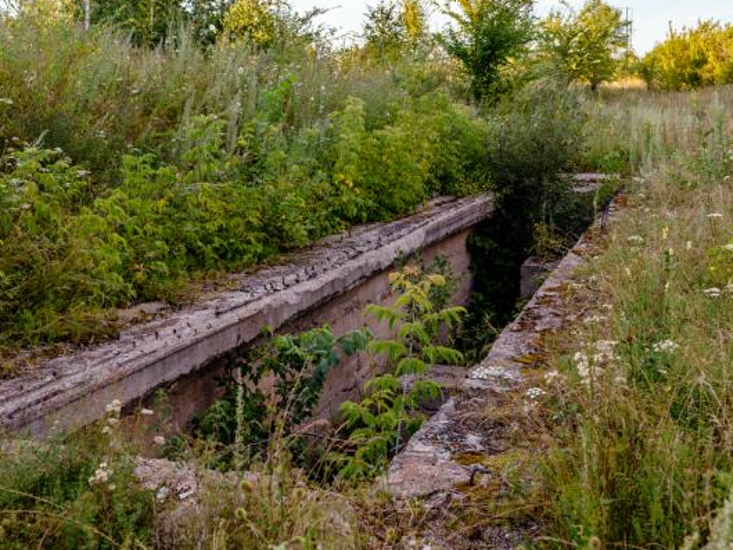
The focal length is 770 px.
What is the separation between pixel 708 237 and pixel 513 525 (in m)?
2.74

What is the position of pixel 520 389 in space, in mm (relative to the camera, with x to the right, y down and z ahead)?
(590, 440, 2932)

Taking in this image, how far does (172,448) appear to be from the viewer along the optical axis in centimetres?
279

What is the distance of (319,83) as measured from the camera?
7.15 metres

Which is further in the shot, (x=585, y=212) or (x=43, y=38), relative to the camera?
(x=585, y=212)

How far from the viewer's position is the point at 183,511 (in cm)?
202

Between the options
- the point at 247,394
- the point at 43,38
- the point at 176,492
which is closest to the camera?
the point at 176,492

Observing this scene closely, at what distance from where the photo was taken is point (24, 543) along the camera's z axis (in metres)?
1.83

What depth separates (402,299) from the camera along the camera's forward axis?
11.1 ft

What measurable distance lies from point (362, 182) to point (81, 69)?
2.10 m

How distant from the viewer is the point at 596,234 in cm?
607

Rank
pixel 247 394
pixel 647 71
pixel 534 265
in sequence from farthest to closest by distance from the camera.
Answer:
pixel 647 71 > pixel 534 265 > pixel 247 394

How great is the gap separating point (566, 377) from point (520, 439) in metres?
0.29

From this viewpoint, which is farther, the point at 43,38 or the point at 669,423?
the point at 43,38

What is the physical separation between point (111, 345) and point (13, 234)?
72 cm

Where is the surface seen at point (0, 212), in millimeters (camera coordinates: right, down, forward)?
(-1638, -281, 3550)

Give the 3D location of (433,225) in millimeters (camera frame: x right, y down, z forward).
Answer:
(522, -391, 6009)

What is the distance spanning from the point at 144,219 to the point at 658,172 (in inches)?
209

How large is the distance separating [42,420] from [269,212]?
92.4 inches

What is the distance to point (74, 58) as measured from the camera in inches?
195

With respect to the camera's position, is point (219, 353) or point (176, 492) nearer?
point (176, 492)

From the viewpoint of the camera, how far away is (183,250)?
407 cm

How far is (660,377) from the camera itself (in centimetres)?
253
